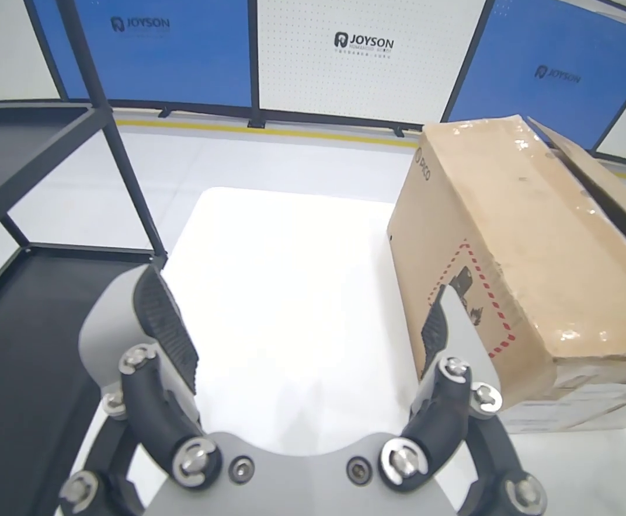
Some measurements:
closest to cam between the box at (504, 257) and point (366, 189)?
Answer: box at (504, 257)
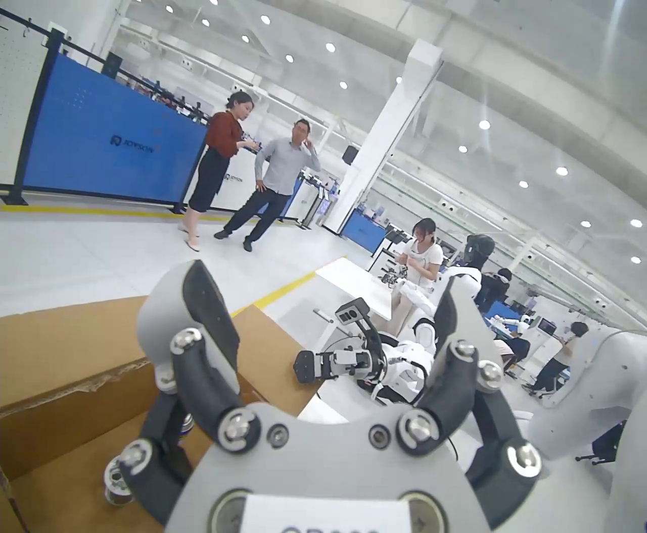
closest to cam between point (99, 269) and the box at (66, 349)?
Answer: box at (66, 349)
